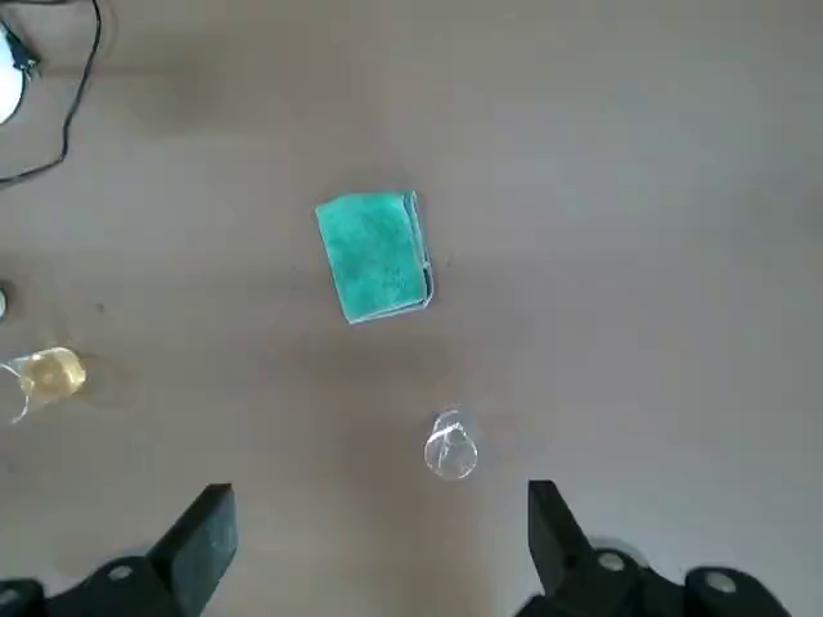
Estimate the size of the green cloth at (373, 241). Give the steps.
Actual span ~ 14.4 cm
Opposite edges: (364, 194), (388, 313)
Span in the image = sqrt((388 - 364)**2 + (313 - 194)**2) = 121 px
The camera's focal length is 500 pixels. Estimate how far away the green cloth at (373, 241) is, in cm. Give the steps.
Distance = focal length * actual span / span in the image = 500 * 14.4 / 121 = 59.5 cm
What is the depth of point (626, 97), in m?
0.53
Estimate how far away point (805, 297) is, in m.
0.54
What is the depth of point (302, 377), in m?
0.65
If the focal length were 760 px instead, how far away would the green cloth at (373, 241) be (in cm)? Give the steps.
Distance = focal length * actual span / span in the image = 760 * 14.4 / 121 = 90.4 cm
